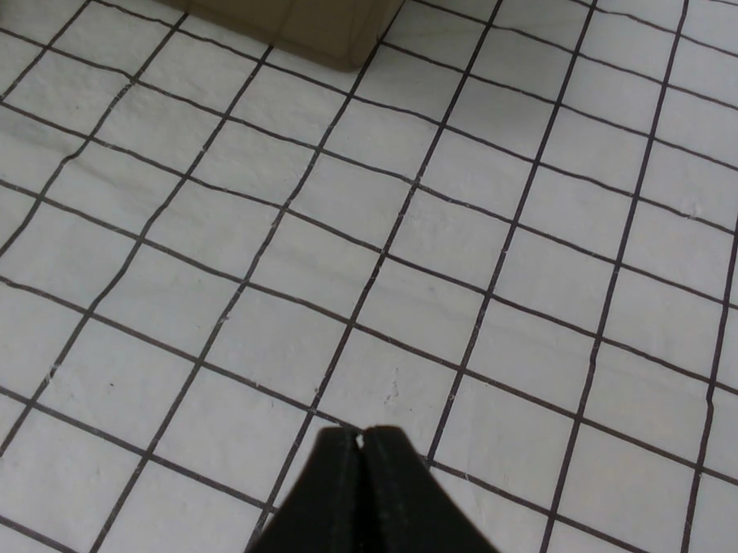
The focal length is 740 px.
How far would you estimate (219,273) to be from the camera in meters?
0.30

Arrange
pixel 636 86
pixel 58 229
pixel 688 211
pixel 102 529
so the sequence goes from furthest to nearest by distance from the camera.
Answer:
pixel 636 86 → pixel 688 211 → pixel 58 229 → pixel 102 529

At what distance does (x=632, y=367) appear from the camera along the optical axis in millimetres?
308

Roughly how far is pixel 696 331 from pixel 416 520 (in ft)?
0.89

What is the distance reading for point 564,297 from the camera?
0.32 m

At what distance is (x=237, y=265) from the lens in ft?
1.01

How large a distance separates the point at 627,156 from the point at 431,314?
0.448ft

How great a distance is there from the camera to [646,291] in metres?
0.33

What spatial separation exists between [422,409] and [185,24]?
23.1 centimetres

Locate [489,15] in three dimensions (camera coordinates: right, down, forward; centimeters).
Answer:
(6.5, -14.1, 40.6)

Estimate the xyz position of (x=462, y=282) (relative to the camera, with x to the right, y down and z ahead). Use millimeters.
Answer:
(40, 3, 318)

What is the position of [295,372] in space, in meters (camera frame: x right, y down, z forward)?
(-0.029, 0.038, 0.287)

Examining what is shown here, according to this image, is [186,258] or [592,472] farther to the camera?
[186,258]

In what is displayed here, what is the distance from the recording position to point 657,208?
35.2 cm

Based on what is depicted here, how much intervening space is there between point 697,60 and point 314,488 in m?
0.39

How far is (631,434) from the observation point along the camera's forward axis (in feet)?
0.96

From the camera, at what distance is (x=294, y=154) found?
0.34 metres

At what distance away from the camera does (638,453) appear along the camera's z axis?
0.948 ft

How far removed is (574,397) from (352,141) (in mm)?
153

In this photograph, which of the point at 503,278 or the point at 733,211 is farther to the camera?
the point at 733,211

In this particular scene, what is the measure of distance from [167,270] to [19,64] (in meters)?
0.14

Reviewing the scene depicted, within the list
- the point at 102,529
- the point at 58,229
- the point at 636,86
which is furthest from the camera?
the point at 636,86

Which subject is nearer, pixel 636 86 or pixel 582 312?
pixel 582 312
